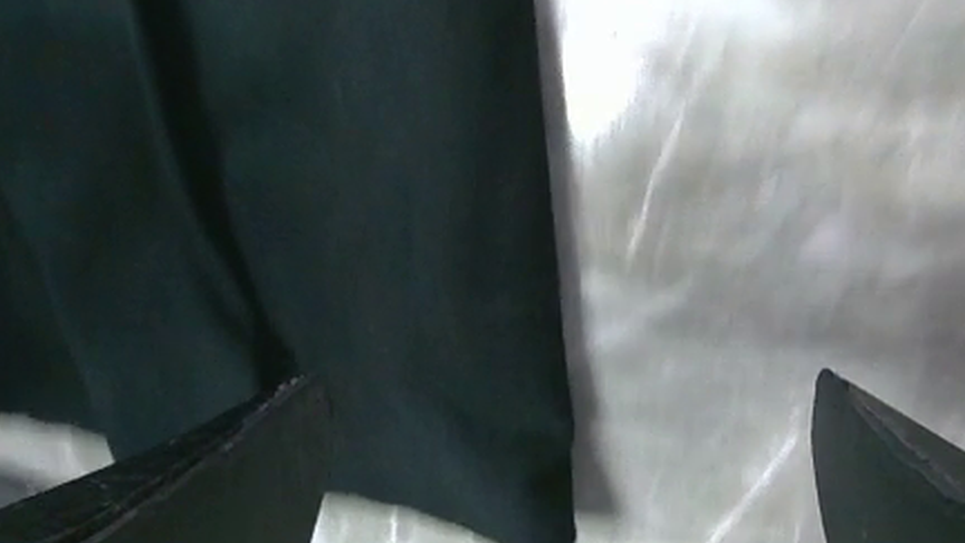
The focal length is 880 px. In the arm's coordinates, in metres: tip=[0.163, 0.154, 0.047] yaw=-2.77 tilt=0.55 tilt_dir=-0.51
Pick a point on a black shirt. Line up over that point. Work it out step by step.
Black shirt: at (266, 43)
Where the gripper would land: (643, 296)
Offset right in the picture ≈ -0.085 m
Offset up in the picture ≈ 0.047 m
Picture right, in the arm's axes = (cos(yaw), sin(yaw)) = (cos(-2.77), sin(-2.77)) = (-0.932, -0.363)
Picture up, in the arm's axes = (-sin(yaw), cos(yaw)) = (0.363, -0.932)
Move = offset right × picture right + offset up × picture up = -0.085 × (-0.932, -0.363) + 0.047 × (0.363, -0.932) = (0.096, -0.013) m
Target = tip + move = (0.163, 0.154) + (0.096, -0.013) = (0.259, 0.141) m
Length of the move = √(0.096² + (-0.013)²) = 0.097 m
Lined up before the move (within 0.02 m)? 0.097 ≥ 0.02, so no
